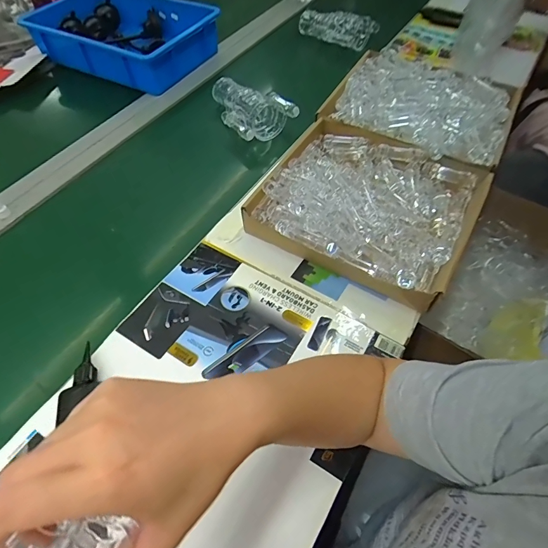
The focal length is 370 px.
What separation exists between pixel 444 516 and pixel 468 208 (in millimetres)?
445

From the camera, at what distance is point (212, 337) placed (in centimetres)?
49.4

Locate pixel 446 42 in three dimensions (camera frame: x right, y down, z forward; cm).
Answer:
(47.2, -63.3, 101.6)

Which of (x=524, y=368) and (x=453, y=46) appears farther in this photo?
(x=453, y=46)

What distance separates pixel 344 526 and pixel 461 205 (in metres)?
0.518

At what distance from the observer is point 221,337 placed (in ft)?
1.620

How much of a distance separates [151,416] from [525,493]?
0.227 metres

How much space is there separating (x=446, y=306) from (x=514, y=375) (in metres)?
0.495

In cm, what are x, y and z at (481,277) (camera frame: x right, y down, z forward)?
(42.7, 0.7, 76.6)

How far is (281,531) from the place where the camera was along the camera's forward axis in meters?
0.374

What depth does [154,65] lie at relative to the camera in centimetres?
79.1

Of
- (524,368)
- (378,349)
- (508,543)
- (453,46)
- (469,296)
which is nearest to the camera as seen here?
(508,543)

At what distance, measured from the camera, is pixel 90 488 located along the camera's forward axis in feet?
0.529

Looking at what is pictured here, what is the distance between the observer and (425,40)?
102.3 cm

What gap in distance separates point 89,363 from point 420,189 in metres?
0.553

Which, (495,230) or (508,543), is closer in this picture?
(508,543)

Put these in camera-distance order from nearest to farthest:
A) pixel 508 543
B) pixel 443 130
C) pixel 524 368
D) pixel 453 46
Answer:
pixel 508 543
pixel 524 368
pixel 443 130
pixel 453 46

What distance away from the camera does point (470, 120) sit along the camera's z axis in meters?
0.641

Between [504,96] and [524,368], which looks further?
[504,96]

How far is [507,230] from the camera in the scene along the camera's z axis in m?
0.761

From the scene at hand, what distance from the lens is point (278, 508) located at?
383 mm

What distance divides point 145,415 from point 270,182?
0.435 meters

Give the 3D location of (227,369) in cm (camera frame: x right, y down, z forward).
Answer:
(-5.9, 12.0, 46.7)
